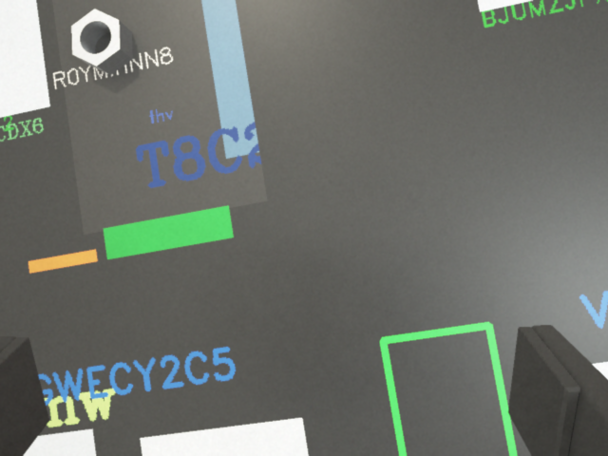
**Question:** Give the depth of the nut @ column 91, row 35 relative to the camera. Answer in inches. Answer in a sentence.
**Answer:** The camera is separated from the nut @ column 91, row 35 by 7.5 inches.

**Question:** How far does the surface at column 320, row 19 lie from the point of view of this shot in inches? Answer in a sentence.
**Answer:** The surface at column 320, row 19 lies at roughly 7.2 inches from the camera.

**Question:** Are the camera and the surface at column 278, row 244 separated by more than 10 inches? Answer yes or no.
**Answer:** No

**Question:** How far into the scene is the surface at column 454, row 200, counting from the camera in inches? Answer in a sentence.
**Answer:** The z-distance from the camera to the surface at column 454, row 200 is 6.8 inches.

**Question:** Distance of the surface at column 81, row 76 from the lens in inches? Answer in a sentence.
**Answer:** The distance from the camera to the surface at column 81, row 76 is 7.7 inches.

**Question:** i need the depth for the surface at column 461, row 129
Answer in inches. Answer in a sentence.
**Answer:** The surface at column 461, row 129 lies at roughly 6.8 inches from the camera.

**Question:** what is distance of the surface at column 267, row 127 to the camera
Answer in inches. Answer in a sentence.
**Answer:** The camera depth at the surface at column 267, row 127 is 7.2 inches.

